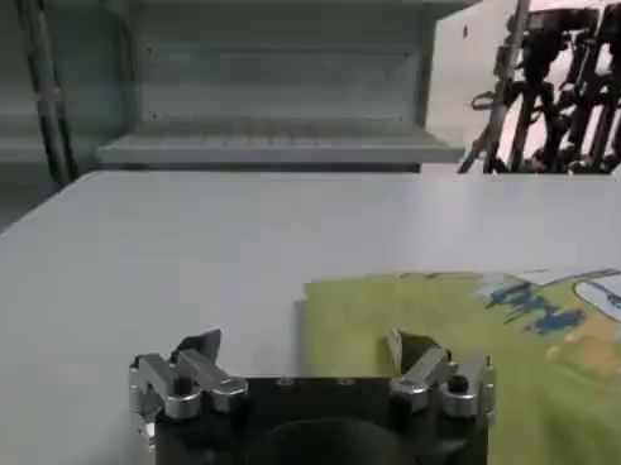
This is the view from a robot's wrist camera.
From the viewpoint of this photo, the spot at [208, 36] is 122.7 centimetres away.
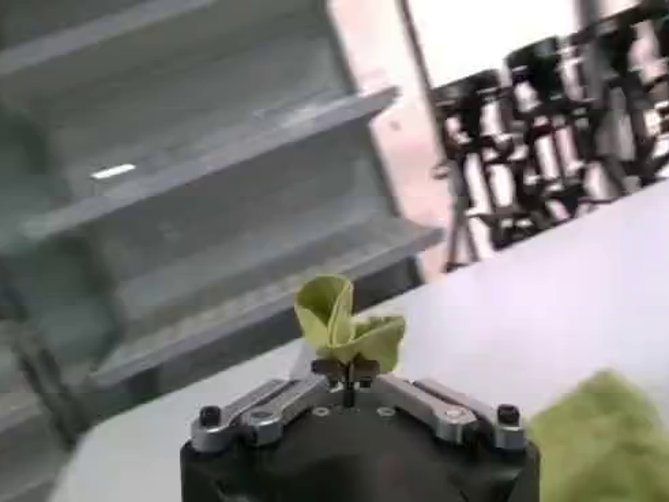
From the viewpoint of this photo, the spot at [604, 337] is 41.1 centimetres away.
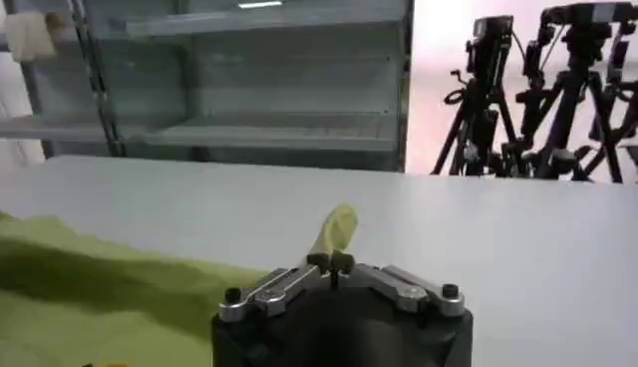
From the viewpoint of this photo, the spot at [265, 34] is 131.9 centimetres away.
